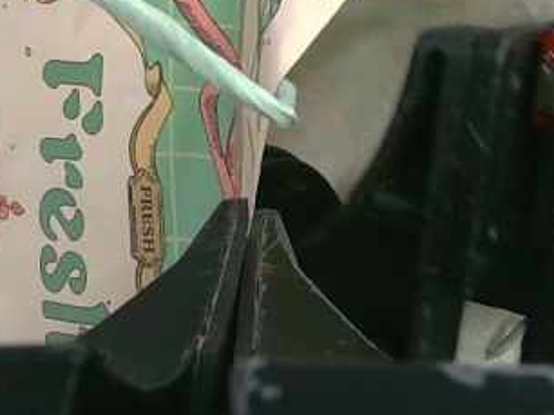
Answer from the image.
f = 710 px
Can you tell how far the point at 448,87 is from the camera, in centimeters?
13.0cm

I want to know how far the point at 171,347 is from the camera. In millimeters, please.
79mm

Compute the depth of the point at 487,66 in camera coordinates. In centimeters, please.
12.5cm

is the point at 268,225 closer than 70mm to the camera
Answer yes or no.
No

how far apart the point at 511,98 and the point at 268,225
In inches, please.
2.0in

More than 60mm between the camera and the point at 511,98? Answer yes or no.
Yes

